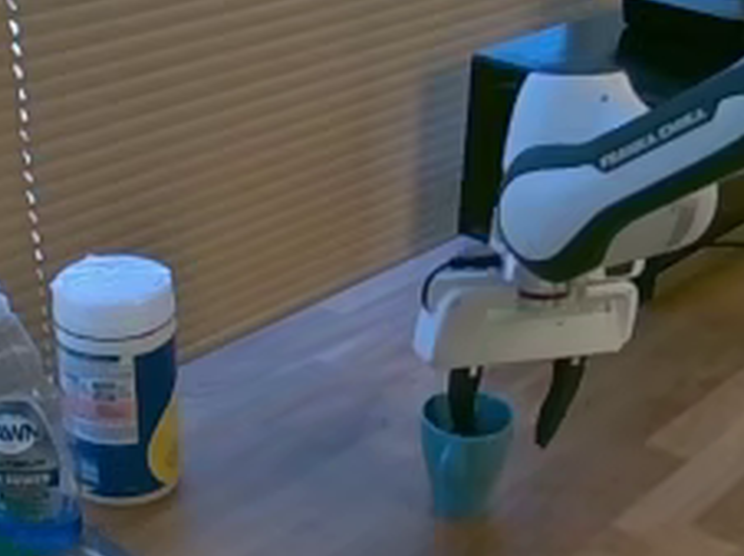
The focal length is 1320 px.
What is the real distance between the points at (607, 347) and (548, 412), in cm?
8.1
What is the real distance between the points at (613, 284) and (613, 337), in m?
0.059
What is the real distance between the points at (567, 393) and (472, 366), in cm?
10.8
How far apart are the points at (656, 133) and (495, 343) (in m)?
0.293
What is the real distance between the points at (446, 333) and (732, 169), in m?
0.310
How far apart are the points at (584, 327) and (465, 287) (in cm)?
12.8
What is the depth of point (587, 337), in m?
1.145
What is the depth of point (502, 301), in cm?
109.8
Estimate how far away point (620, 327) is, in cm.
115.0
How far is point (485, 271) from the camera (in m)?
1.096
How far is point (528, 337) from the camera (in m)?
1.125
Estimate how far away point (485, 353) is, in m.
1.119
